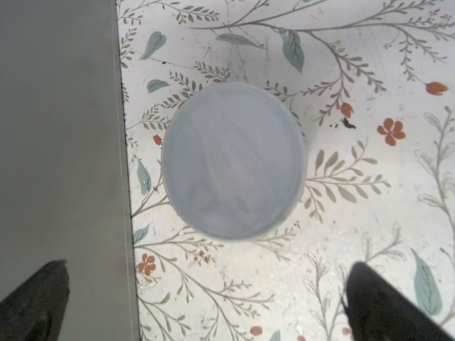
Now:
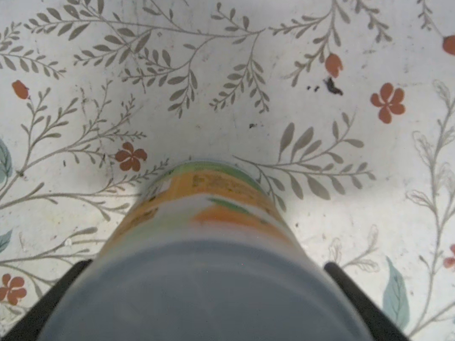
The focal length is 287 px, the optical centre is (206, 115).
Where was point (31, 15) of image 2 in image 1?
[164, 99]
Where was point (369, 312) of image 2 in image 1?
on the gripper
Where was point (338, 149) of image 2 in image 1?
[358, 165]
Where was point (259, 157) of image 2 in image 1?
[301, 173]
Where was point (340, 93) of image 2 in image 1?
[354, 127]
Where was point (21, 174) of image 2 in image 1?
[155, 189]
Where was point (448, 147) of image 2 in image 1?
[447, 160]
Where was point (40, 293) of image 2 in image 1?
[163, 267]
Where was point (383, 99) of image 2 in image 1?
[387, 129]
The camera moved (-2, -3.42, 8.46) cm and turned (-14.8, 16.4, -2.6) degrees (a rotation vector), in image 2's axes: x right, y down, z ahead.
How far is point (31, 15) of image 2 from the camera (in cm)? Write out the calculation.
In image 1: (164, 99)
Lens distortion: small, but non-square pixels can throw off triangulation
Estimated depth: about 14.2 cm
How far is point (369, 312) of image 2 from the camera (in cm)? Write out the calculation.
In image 1: it moves with the camera, so can't triangulate
Estimated depth: about 7.3 cm
